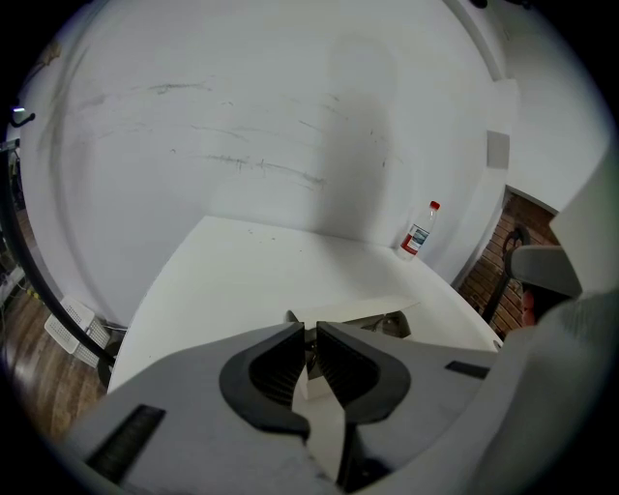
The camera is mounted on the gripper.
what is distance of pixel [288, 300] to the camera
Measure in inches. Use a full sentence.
The camera is separated from pixel [288, 300] by 7.8 inches.
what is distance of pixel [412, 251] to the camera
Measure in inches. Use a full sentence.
The camera is separated from pixel [412, 251] by 17.7 inches.
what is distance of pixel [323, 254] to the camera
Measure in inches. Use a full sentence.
The camera is separated from pixel [323, 254] by 13.1 inches.
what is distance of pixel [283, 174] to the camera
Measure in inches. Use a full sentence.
The camera is separated from pixel [283, 174] by 12.6 inches.
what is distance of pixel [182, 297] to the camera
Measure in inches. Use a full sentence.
The camera is separated from pixel [182, 297] by 5.5 inches.
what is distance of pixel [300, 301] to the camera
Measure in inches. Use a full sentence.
The camera is separated from pixel [300, 301] by 8.0 inches.
